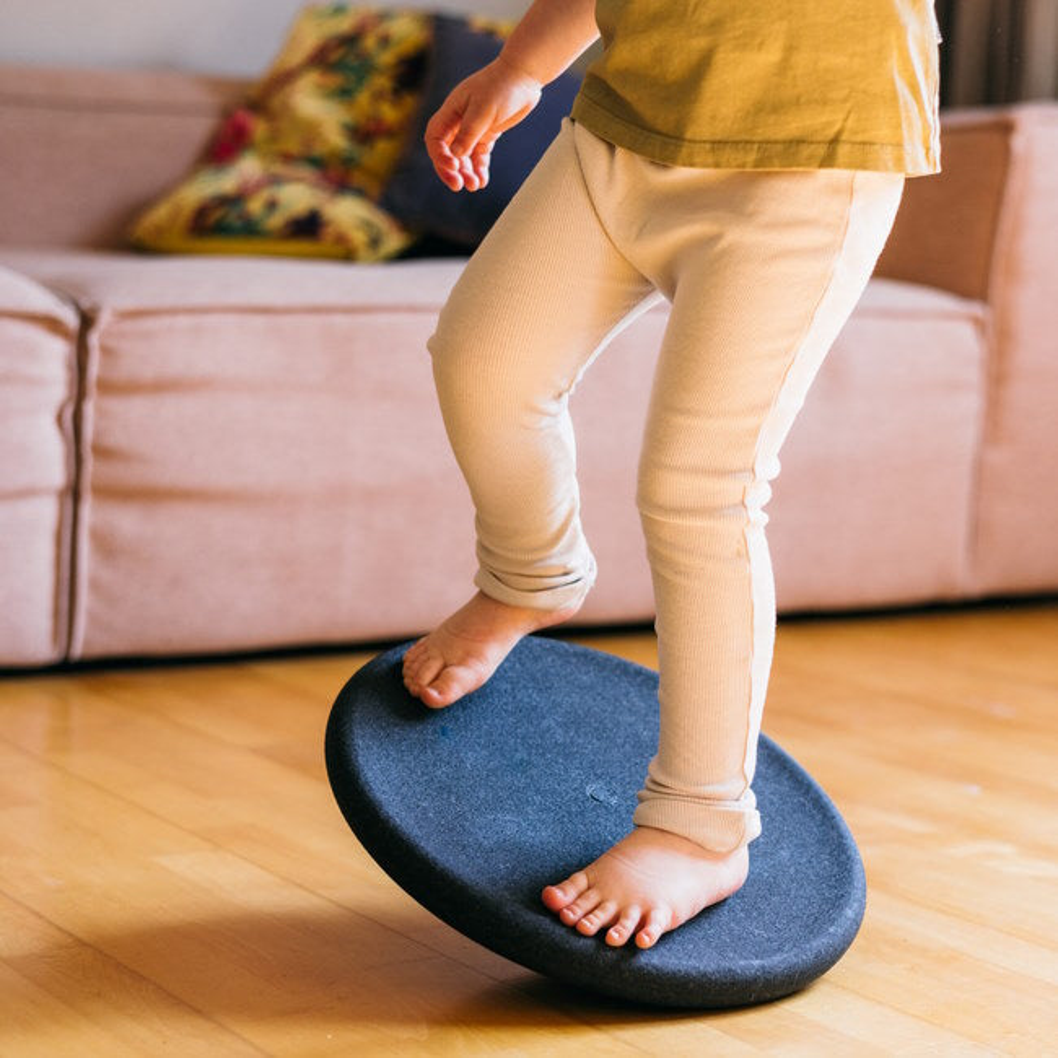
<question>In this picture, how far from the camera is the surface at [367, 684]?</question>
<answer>It's roughly 6.6 feet from the lens.</answer>
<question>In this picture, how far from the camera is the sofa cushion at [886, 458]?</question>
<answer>It's roughly 10.1 feet from the lens.</answer>
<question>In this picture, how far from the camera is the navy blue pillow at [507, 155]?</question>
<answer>It's roughly 10.7 feet from the lens.</answer>
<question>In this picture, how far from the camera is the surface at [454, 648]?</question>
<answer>It's roughly 6.7 feet from the lens.</answer>
